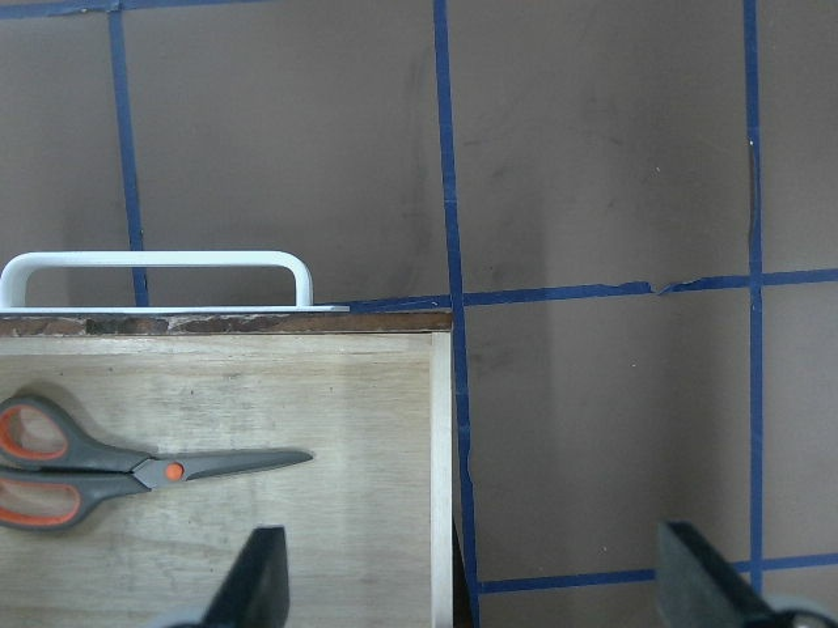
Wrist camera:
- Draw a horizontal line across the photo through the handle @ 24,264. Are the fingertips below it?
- Yes
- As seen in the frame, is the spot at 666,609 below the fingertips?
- Yes
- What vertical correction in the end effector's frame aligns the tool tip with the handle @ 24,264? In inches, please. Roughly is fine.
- 3 inches up
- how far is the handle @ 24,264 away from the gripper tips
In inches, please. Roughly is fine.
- About 12 inches
